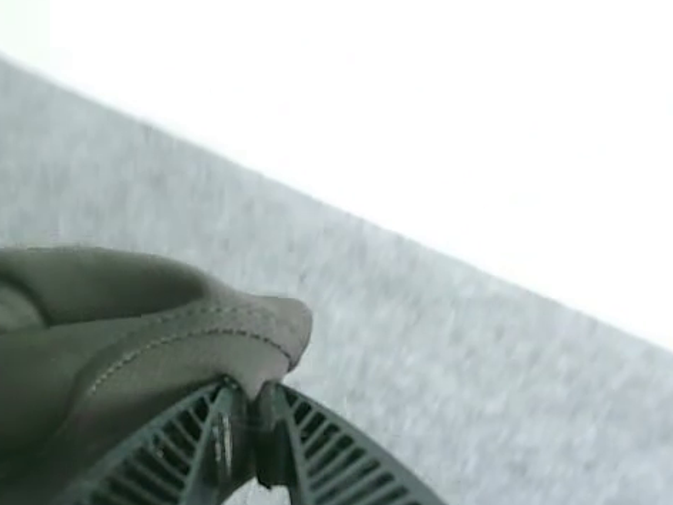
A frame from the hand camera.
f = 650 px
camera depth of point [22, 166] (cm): 46
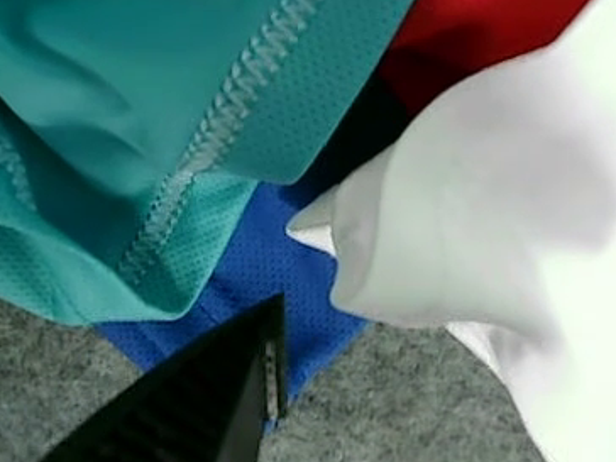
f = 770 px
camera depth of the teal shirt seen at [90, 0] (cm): 12
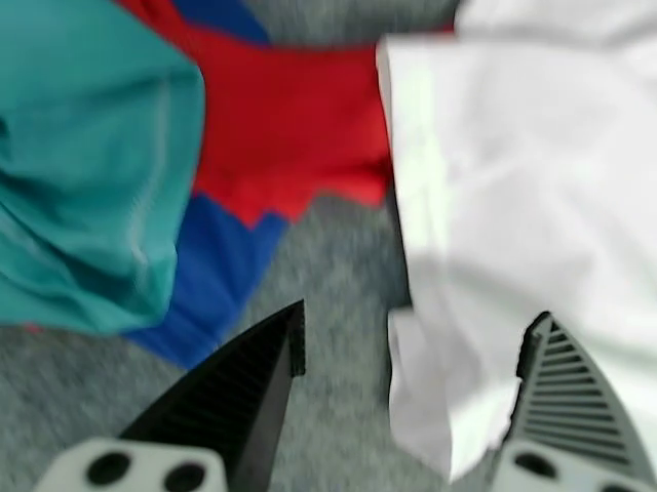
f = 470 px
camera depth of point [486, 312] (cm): 21
